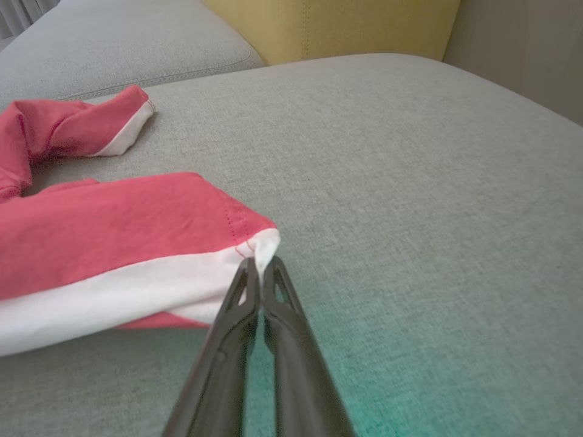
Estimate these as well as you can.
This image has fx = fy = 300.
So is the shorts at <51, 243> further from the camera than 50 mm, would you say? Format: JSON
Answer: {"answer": true}
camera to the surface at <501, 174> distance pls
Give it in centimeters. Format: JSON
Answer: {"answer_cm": 20.4}
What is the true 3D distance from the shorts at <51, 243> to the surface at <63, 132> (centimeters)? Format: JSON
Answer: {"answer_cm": 10.8}
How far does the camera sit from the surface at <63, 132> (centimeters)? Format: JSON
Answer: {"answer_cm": 17.6}
